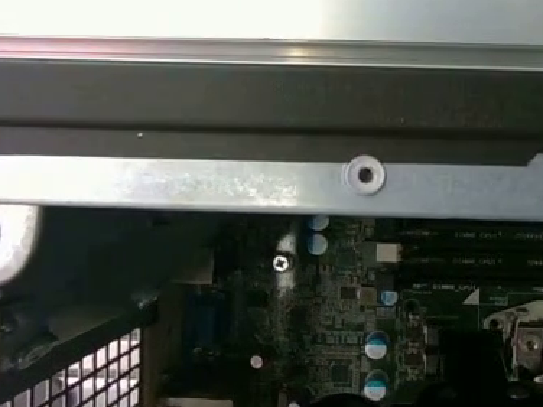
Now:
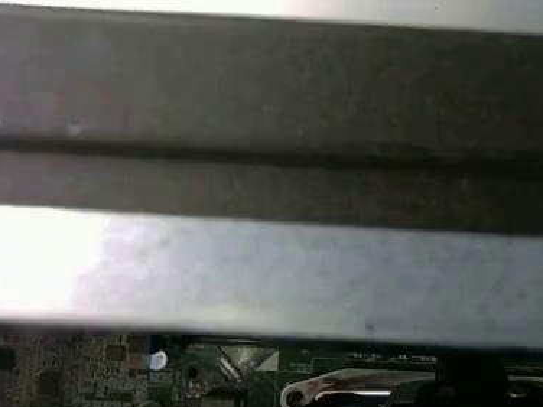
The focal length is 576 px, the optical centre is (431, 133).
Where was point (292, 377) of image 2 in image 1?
[491, 308]
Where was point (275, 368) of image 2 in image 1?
[477, 302]
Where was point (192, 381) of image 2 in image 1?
[411, 313]
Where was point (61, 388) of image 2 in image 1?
[307, 321]
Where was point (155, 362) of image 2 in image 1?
[388, 298]
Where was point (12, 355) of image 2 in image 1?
[265, 296]
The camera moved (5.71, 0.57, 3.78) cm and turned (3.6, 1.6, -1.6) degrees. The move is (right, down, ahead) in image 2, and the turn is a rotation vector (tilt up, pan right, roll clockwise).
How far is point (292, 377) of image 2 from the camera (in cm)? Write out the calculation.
Match in image 1: (491, 308)
Lens distortion: small
Corrected for the turn = (491, 308) rotated by (-3.6, -1.6, 1.6) degrees = (470, 349)
Parallax in x = 470 - 292 = 178 px
Pixels from centre = 470 - 431 = 39 px
Depth = (focal length * move right - pixels from centre * move ahead) / parallax = (576 * 5.71 - 39 * 3.78) / 178 = (3288.96 - 147.42) / 178 = 3141.54 / 178 = 17.6 cm
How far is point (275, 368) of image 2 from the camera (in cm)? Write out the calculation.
Match in image 1: (477, 302)
Lens distortion: small
Corrected for the turn = (477, 302) rotated by (-3.6, -1.6, 1.6) degrees = (456, 343)
Parallax in x = 456 - 275 = 181 px
Pixels from centre = 456 - 431 = 25 px
Depth = (focal length * move right - pixels from centre * move ahead) / parallax = (576 * 5.71 - 25 * 3.78) / 181 = (3288.96 - 94.5) / 181 = 3194.46 / 181 = 17.6 cm
